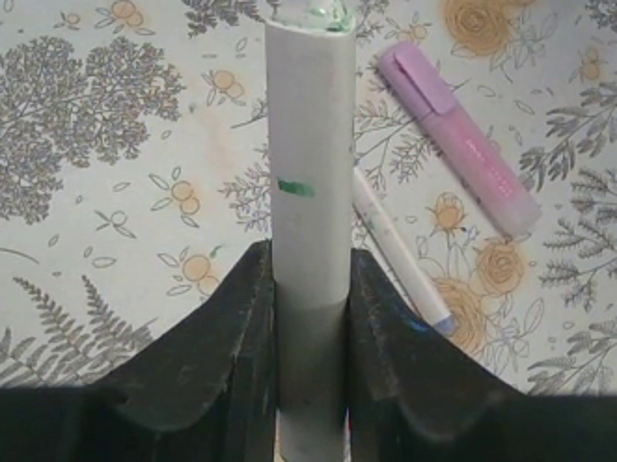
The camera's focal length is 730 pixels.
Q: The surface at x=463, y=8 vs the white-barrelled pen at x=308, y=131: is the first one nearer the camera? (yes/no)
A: no
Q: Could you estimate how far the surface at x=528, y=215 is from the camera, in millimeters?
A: 382 mm
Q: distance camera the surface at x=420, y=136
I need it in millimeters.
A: 384 mm
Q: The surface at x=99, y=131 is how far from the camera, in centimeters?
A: 33.8 cm
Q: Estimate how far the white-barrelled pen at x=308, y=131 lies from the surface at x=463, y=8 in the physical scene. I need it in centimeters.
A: 34.0 cm
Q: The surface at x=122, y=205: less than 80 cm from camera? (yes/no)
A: yes
